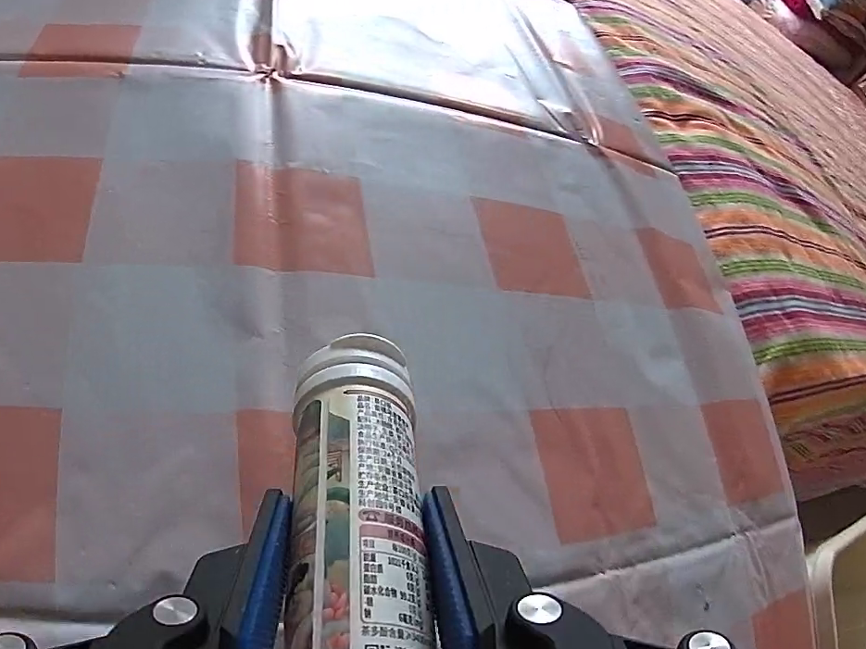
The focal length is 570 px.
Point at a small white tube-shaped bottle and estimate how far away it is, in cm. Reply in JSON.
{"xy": [357, 565], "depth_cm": 9.5}
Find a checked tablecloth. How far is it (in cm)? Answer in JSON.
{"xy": [61, 305], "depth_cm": 17.4}
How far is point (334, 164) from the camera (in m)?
0.242
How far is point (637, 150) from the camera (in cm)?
34.6
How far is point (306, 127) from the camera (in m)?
0.248
